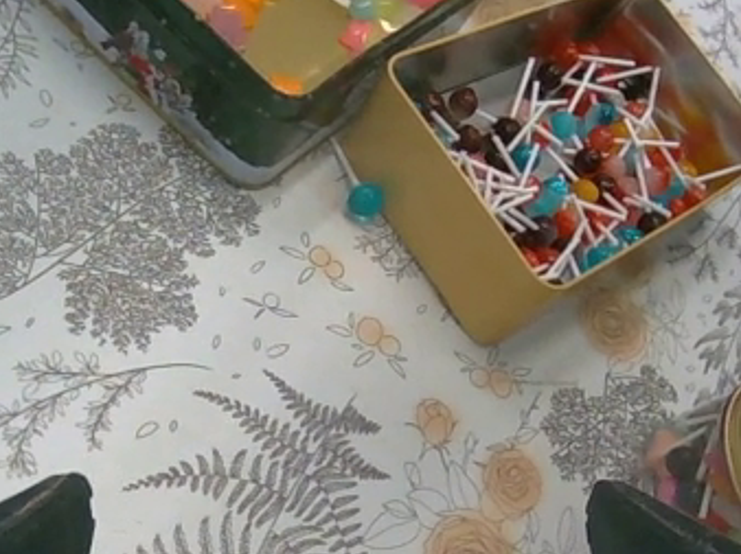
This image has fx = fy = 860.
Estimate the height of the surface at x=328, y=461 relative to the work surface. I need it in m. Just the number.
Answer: 0.000
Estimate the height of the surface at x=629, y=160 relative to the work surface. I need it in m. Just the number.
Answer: 0.018
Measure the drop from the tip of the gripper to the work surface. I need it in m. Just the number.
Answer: 0.144
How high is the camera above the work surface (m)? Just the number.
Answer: 0.278
